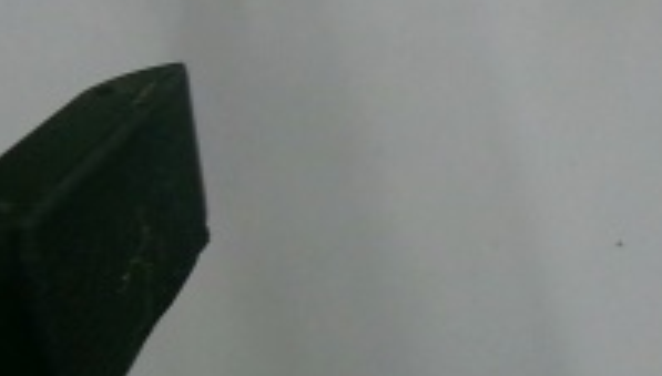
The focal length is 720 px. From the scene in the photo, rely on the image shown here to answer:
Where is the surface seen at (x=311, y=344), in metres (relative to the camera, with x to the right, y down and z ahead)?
(-0.006, 0.058, 0.281)

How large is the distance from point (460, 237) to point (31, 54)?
0.606 feet

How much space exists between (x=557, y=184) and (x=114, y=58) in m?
0.180

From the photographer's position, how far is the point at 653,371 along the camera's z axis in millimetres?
253

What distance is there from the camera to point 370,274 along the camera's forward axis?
276 millimetres

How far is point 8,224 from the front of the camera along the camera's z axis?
6.7 centimetres

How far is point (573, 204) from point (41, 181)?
220mm

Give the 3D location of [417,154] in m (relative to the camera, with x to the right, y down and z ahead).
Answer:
(0.033, -0.013, 0.273)

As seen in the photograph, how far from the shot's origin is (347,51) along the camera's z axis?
0.916ft

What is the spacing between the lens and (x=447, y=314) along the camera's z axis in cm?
27.0

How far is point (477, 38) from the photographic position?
0.268 m

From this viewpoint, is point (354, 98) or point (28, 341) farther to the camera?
point (354, 98)

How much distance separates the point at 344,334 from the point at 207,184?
7.7 cm

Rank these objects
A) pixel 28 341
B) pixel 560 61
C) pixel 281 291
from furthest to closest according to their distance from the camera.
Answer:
pixel 281 291 > pixel 560 61 > pixel 28 341

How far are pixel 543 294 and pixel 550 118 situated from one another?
6.5 centimetres

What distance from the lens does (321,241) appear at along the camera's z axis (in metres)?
0.280

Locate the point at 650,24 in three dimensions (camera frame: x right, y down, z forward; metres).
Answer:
(0.121, -0.061, 0.254)

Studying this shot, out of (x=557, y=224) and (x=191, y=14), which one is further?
(x=191, y=14)

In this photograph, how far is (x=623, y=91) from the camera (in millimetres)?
256

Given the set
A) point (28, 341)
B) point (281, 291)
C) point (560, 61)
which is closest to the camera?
point (28, 341)

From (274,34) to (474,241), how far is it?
4.37 inches

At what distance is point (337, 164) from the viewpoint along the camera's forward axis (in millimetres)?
279
